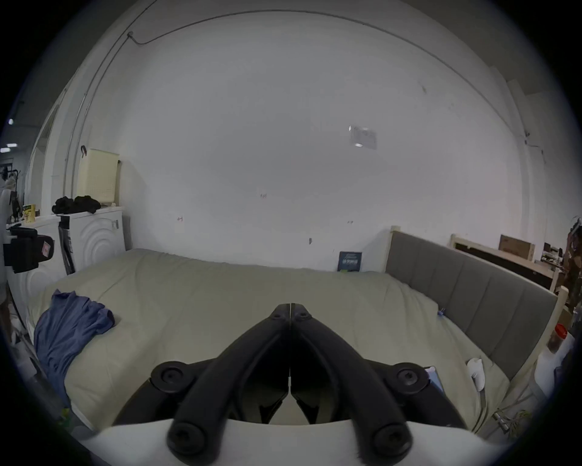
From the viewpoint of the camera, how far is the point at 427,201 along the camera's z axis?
1139 mm

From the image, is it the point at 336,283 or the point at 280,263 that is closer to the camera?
the point at 336,283

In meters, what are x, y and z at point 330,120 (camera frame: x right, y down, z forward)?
(0.283, -0.801, 1.041)

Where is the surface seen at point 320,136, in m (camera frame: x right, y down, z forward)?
(0.203, -0.668, 1.064)

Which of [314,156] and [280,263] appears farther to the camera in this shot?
[280,263]

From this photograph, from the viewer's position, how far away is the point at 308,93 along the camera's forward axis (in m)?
0.998

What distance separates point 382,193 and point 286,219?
729 mm

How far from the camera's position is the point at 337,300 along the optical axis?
734mm

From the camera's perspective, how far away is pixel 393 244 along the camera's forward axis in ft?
3.457

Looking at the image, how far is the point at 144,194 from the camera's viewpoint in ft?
3.619

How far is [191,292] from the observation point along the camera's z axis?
0.670m

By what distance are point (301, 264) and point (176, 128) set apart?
1477 millimetres

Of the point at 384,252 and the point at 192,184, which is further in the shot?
the point at 384,252

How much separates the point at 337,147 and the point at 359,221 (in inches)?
21.50

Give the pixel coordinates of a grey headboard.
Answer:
[472,290]

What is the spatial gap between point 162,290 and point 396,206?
1564 mm

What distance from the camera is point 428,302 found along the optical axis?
0.605 meters

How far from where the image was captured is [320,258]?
3.971 feet
